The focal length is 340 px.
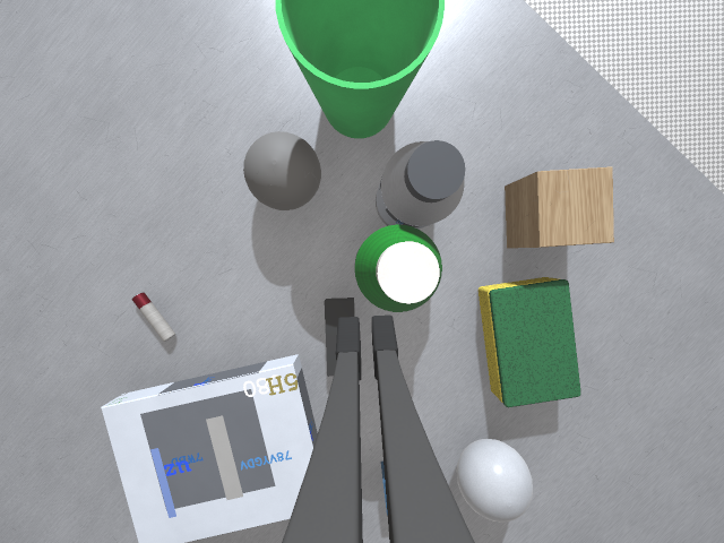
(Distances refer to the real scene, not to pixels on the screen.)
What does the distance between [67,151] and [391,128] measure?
26.9cm

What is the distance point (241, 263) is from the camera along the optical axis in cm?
28.6

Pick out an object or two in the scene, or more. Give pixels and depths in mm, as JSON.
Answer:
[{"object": "block", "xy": [332, 316], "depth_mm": 276}, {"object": "bottle", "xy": [398, 268], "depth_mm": 162}, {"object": "cup", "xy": [360, 54], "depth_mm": 261}, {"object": "sponge", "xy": [529, 341], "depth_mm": 263}, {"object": "ball", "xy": [282, 171], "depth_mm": 228}]

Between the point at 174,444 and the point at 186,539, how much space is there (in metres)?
0.079

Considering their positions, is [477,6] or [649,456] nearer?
[477,6]

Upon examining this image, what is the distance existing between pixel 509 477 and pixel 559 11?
122.0 cm

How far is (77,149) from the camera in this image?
0.279 metres

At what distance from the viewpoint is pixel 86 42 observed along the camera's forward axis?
274mm

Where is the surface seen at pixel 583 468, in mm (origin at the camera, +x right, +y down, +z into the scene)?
(198, 177, 302)

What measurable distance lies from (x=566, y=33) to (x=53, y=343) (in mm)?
1305

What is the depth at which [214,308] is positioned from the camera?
288 mm

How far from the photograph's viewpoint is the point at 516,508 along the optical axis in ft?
0.800

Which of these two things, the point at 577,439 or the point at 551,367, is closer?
the point at 551,367

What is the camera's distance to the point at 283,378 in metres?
0.265

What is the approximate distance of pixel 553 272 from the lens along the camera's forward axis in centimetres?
29.1

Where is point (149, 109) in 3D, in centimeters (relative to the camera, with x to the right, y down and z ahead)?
(-17.5, -13.4, 27.8)

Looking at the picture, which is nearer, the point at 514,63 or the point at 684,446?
the point at 514,63

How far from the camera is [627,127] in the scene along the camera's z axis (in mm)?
285
